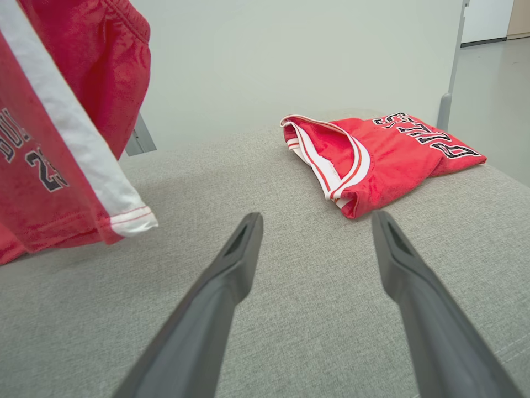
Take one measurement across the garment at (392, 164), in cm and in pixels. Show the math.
Actual size ≈ 21.4 cm
Endpoints: (310, 166), (480, 163)
Size in the image = sqrt((480 - 310)^2 + (166 - 163)^2) = 170 px
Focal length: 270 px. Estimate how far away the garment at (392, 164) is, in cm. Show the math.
Distance = focal length * actual size / size in the image = 270 * 21.4 / 170 = 34.0 cm
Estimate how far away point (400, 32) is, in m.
0.799
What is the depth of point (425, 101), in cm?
94.6
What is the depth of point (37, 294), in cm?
22.2
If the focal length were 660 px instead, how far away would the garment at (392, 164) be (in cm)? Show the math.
Distance = focal length * actual size / size in the image = 660 * 21.4 / 170 = 83.1 cm
